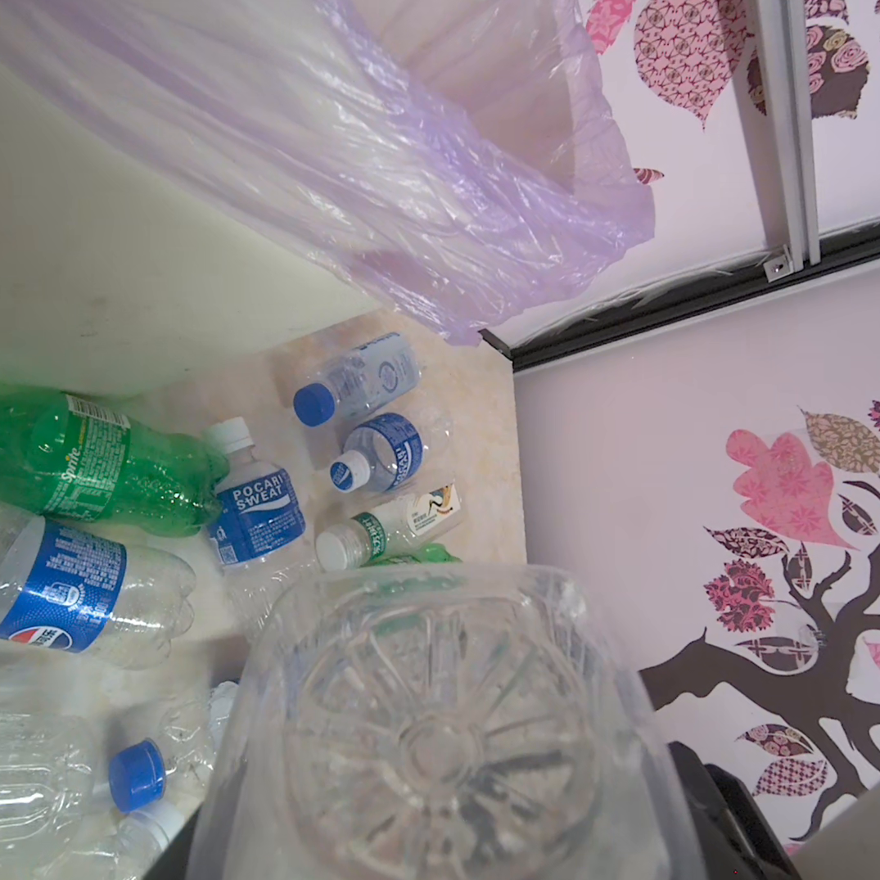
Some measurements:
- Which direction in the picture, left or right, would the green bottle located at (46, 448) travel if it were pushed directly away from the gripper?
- left
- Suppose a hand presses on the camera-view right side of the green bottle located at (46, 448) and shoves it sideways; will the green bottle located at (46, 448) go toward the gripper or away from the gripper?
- away from the gripper
